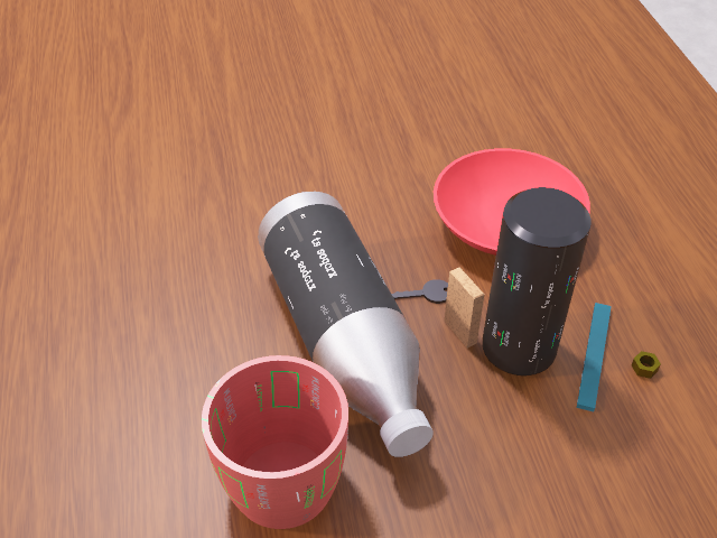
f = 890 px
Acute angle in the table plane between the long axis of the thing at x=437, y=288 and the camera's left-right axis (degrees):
23
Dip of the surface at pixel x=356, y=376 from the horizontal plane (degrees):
50
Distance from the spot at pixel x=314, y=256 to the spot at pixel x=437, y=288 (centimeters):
11.4
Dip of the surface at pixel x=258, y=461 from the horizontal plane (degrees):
0
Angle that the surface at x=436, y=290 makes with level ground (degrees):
0
